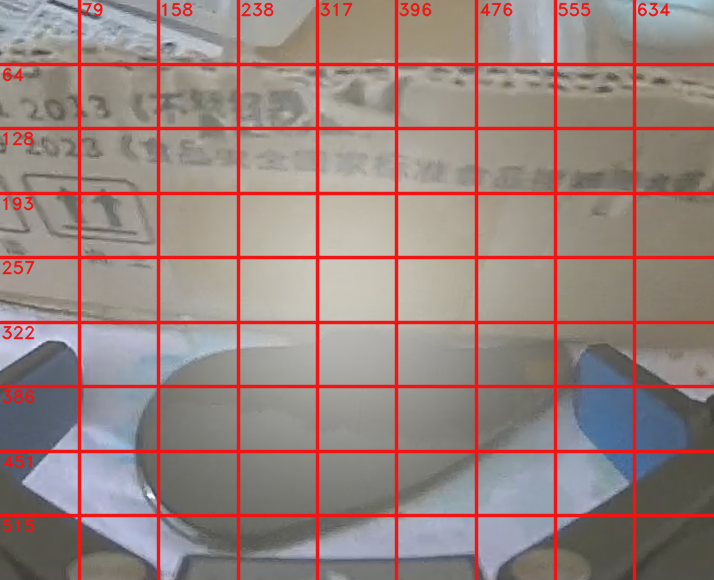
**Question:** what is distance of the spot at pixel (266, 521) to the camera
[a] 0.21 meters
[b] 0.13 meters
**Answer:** b

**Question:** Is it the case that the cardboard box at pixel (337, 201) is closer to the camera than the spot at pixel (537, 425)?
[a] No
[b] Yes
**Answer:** b

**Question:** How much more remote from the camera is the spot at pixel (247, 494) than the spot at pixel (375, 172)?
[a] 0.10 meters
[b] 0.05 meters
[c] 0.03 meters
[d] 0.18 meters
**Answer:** c

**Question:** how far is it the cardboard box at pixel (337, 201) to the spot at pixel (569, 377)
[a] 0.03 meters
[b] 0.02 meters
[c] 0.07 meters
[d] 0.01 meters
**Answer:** c

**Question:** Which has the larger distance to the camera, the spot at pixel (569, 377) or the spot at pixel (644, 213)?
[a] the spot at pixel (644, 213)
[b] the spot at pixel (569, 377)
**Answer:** b

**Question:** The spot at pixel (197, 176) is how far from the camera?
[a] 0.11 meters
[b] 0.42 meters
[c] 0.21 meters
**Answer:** a

